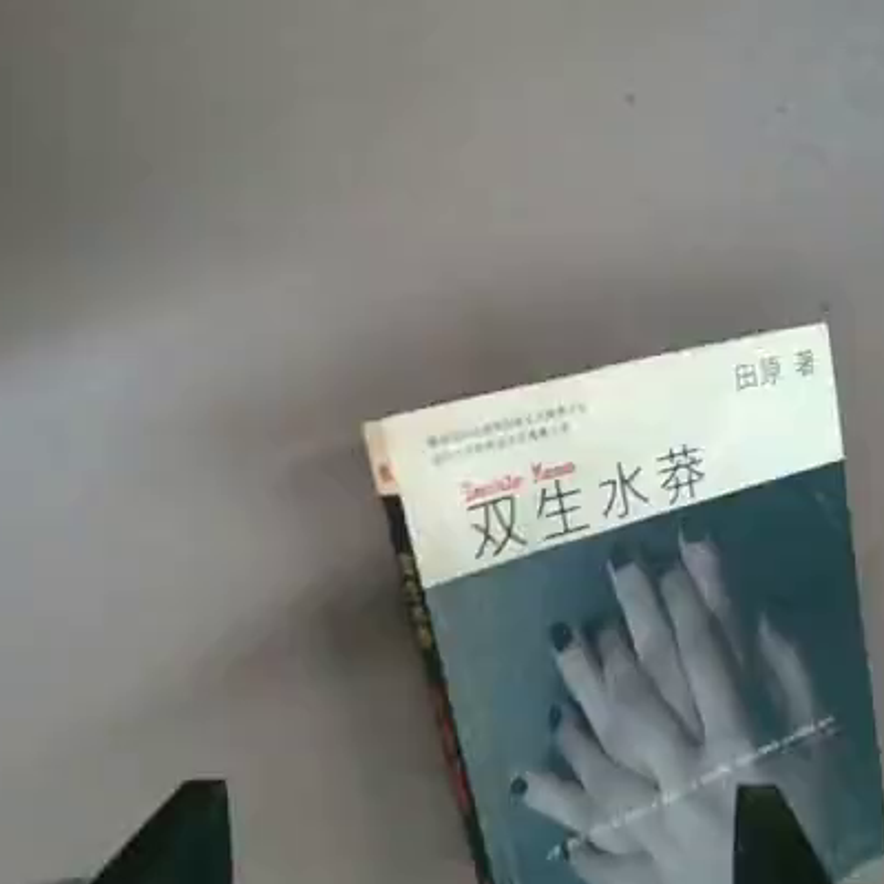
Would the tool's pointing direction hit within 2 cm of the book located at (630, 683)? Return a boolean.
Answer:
false
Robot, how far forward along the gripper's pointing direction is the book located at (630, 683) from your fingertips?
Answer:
0.128 m
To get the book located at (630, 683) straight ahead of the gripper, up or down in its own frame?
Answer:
down
